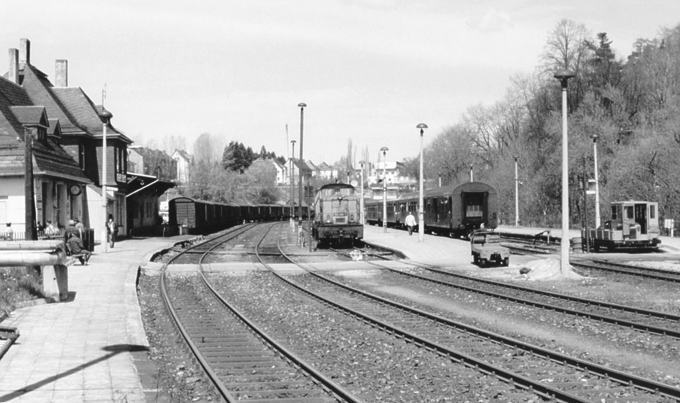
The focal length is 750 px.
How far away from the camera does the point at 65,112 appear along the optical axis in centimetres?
4769

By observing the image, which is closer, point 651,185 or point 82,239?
point 82,239

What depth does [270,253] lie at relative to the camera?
3519 cm

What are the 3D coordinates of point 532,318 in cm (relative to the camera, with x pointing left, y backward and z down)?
(-373, -1452, 227)

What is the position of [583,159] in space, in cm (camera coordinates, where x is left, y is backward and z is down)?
(-1814, -5581, -309)

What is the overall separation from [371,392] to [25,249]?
9381 mm

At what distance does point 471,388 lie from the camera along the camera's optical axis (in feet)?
28.8

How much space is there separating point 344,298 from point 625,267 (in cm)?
1237

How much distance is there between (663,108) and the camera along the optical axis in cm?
5241

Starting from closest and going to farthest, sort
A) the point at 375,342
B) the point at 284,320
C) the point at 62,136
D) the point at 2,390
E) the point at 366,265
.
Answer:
the point at 2,390 < the point at 375,342 < the point at 284,320 < the point at 366,265 < the point at 62,136

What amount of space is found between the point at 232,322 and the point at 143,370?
4698mm

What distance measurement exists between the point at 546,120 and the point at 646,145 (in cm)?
1467

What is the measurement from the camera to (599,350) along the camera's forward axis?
11180 mm

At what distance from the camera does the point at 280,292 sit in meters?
19.3

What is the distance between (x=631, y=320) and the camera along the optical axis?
45.4 feet

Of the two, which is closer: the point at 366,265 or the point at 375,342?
the point at 375,342

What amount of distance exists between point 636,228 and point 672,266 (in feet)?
24.2

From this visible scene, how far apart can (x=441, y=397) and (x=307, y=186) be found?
29227 millimetres

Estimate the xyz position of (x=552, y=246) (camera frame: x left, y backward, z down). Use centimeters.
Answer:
(-1108, -3897, 233)

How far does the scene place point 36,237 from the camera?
23766 mm

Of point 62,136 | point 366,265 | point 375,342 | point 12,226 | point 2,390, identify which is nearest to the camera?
point 2,390

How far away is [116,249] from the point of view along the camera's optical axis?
35.8m

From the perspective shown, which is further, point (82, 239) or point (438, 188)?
point (438, 188)
